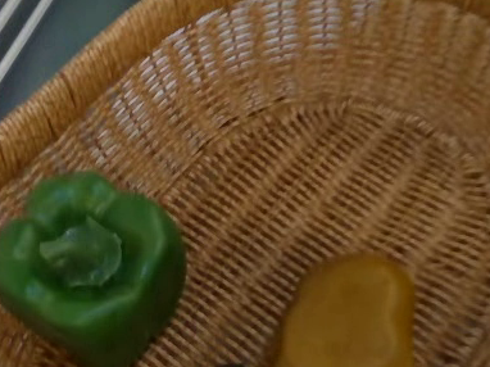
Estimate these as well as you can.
* **width across the green pepper at (90,266):** 7.8 cm.
* **sensor-to-potato at (346,362) distance:** 29.6 cm.
* **the green pepper at (90,266) distance from viewpoint:** 30.9 cm.
